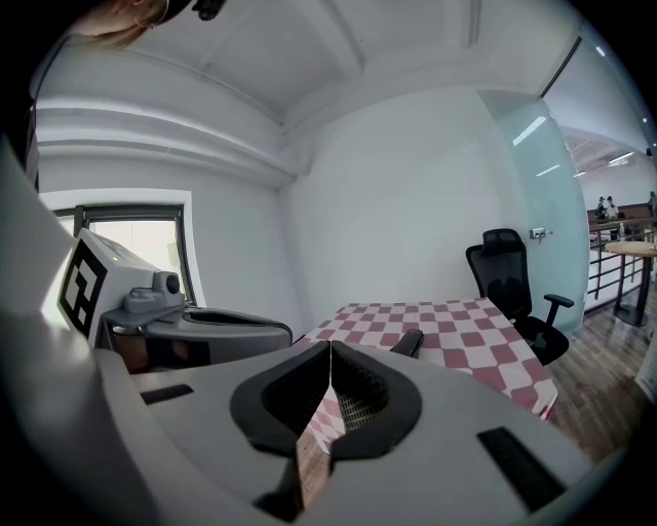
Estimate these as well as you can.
Question: Which of the spot at pixel 326,121 or the telephone at 408,342 is the shorter distance from the camera?
Answer: Closer: the telephone at 408,342

Question: What's the depth of the spot at pixel 378,219 in this frame?
Answer: Somewhere near 1.30 m.

Question: I'd like the distance from the camera to the spot at pixel 268,278.
Answer: Approximately 1.56 m.

Question: Give the range difference of the spot at pixel 314,298 relative to the spot at pixel 390,193.
Answer: 0.54 m.

Question: depth from camera for the spot at pixel 204,204
Answer: 1.02 m.

Question: depth of the spot at pixel 392,210
Answer: It's roughly 1.23 m from the lens.

